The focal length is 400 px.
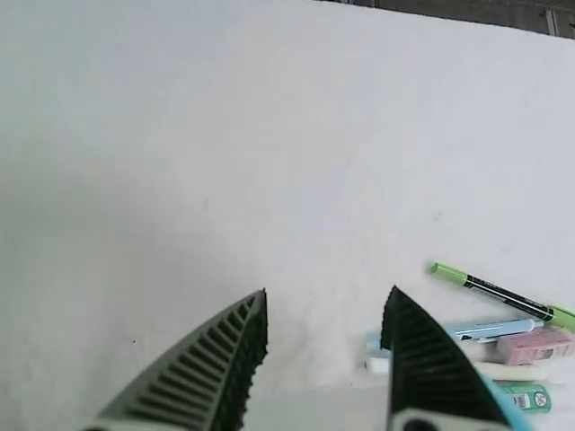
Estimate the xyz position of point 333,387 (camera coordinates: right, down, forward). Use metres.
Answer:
(0.032, 0.118, 0.281)

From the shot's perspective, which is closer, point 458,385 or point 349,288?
point 458,385

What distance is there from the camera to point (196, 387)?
91mm

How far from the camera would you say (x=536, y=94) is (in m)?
0.367

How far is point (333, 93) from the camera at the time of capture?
1.101 ft

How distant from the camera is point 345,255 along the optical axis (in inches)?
12.00

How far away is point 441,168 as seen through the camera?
0.334m

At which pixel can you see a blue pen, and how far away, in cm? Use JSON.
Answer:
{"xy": [499, 329], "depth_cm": 30.2}

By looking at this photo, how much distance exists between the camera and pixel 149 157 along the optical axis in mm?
300

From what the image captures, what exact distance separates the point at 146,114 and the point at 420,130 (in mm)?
220

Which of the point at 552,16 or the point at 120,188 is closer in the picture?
the point at 120,188

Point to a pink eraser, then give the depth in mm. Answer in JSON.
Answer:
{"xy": [532, 345], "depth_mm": 297}

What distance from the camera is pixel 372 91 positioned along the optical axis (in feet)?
1.122

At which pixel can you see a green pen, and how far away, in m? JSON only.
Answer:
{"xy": [499, 291], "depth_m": 0.312}

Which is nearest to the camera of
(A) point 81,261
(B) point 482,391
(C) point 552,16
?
(B) point 482,391

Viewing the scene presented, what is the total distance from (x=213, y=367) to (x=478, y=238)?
284 millimetres

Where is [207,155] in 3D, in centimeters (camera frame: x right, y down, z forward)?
(-6.1, -4.7, 30.7)

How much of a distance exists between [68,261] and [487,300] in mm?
305

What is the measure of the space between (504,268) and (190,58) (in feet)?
0.981

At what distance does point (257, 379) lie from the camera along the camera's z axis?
0.906ft
